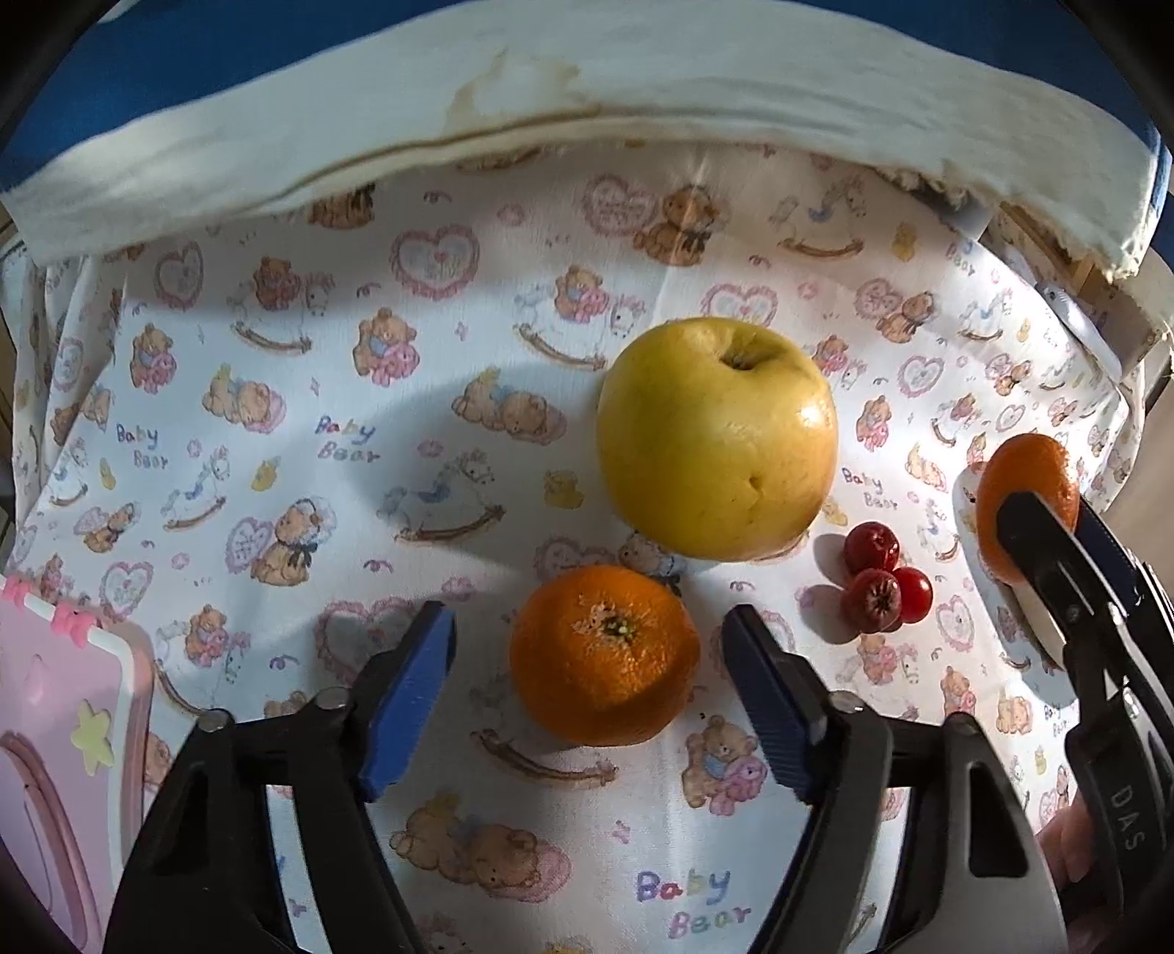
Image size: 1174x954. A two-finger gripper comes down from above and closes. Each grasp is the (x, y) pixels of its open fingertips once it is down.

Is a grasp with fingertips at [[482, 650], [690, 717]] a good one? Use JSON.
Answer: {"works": true}

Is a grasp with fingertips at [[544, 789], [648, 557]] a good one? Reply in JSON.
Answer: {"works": false, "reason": "blocked"}

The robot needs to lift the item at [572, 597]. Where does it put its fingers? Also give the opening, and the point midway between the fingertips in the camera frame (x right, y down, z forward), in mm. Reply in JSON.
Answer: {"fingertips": [[495, 602], [693, 739]], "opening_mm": 72, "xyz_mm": [2, 53, 123]}

